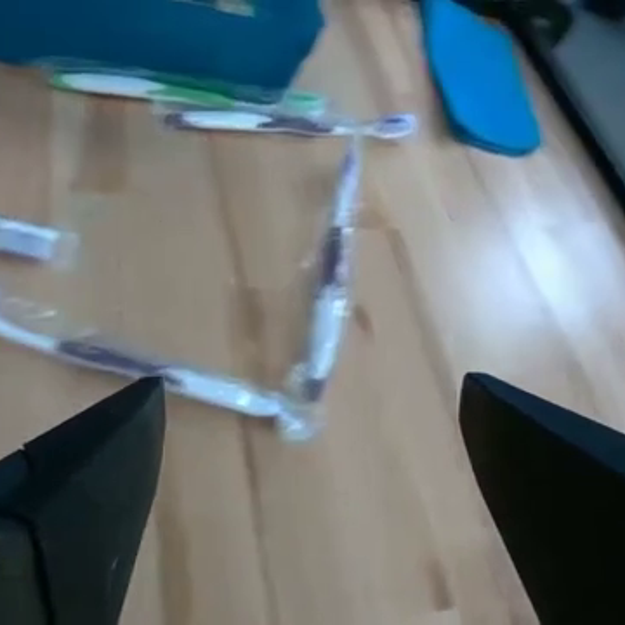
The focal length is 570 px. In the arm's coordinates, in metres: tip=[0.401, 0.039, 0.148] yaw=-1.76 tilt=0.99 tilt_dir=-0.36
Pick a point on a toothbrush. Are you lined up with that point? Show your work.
Toothbrush: at (393, 127)
Going straight down, the gripper lands at: (207, 562)
Gap right in the picture ≈ 0.116 m
Gap up in the picture ≈ 0.301 m
Picture right, in the arm's axes = (cos(yaw), sin(yaw)) = (cos(-1.76), sin(-1.76)) = (-0.188, -0.982)
Picture up, in the arm's axes = (-sin(yaw), cos(yaw)) = (0.982, -0.188)
Move = gap right · picture right + gap up · picture up = 0.116 · (-0.188, -0.982) + 0.301 · (0.982, -0.188) = (0.274, -0.170) m
New position = tip + move = (0.401, 0.039) + (0.274, -0.170) = (0.675, -0.131) m
Length of the move = √(0.274² + (-0.170)²) = 0.322 m
Lined up (within 0.02 m)? 0.322 ≥ 0.02, so no
